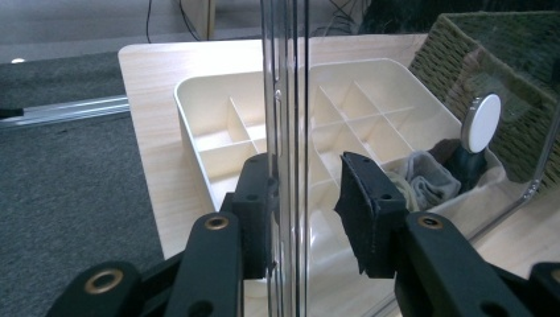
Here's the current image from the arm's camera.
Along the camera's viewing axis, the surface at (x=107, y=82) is 119.4 cm out.
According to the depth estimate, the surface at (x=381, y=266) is 7.7 cm from the camera.
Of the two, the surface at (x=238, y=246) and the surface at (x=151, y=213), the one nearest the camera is the surface at (x=238, y=246).
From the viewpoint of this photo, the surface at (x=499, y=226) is 34.6 cm away.
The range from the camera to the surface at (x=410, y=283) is 6.8 cm.
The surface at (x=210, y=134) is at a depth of 32.5 cm.
